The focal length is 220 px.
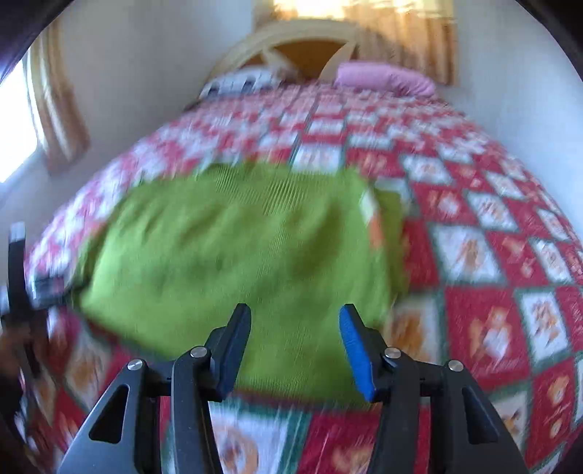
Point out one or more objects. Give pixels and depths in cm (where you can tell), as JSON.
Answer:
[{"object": "sweater", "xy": [237, 248], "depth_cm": 19.3}, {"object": "pink pillow", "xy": [386, 78], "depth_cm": 79.2}, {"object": "striped sleeve", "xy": [373, 218], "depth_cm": 19.5}, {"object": "quilt", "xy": [491, 255]}]

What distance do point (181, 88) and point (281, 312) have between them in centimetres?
219.2

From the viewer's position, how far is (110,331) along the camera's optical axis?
0.16m

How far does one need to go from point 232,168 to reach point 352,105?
1.818 feet

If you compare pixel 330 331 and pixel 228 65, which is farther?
pixel 228 65

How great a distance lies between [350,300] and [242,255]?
0.09m

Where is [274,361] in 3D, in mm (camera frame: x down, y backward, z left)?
(70, -130, 11)

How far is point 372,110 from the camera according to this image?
0.56 metres

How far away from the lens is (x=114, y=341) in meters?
0.15

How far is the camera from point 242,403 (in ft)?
0.40

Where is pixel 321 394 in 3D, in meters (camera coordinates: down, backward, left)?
(0.086, -0.115, -0.017)

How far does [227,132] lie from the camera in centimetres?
51.8

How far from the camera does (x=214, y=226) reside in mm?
223

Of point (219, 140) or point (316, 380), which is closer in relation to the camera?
point (316, 380)

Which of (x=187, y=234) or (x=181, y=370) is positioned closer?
(x=181, y=370)

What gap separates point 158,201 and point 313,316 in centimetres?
29.3

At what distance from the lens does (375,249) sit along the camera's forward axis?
167mm

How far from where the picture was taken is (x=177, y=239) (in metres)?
0.22
